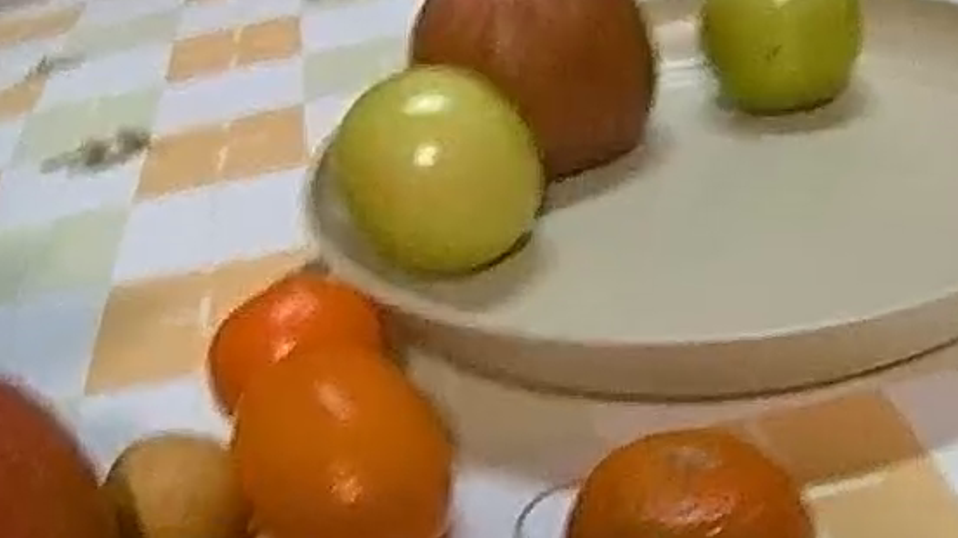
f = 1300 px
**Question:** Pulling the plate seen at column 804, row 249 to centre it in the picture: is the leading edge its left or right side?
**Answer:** left

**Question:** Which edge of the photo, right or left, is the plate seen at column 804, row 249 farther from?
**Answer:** left

